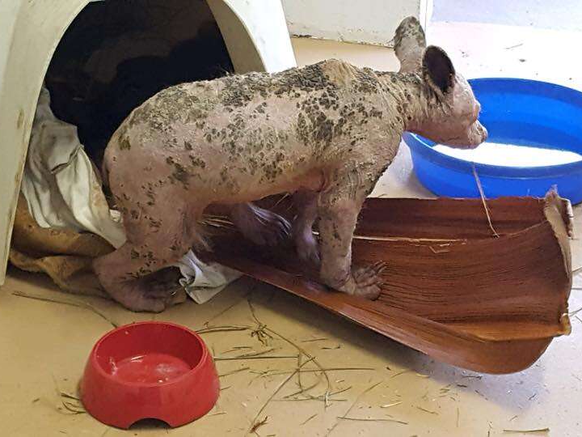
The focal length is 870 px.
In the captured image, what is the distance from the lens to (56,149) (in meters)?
2.28

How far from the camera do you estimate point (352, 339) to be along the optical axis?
2.10m

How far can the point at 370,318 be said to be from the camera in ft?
6.63

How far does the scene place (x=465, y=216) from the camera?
87.9 inches

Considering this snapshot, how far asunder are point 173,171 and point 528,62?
246 cm

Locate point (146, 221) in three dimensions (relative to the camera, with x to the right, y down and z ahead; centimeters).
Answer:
(-33, 1, 196)

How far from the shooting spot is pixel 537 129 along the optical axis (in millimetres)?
2994

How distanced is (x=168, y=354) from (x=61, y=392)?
246mm

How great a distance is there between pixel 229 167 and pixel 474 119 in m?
0.66

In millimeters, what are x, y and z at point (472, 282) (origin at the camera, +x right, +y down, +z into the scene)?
(431, 153, 2078)

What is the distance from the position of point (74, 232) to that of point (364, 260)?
0.74 meters

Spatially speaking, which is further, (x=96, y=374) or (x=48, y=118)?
(x=48, y=118)

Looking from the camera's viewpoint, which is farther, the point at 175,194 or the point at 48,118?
the point at 48,118

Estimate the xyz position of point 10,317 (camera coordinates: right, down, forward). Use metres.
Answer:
(-0.69, 0.24, 2.12)

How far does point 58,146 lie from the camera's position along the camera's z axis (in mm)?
2289

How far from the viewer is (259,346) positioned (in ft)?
6.78

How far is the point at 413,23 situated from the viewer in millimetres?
2239

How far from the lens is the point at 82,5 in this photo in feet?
6.49

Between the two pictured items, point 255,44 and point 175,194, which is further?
point 255,44

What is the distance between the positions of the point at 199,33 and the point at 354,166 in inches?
40.9

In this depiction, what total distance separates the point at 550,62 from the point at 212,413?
2.69 m
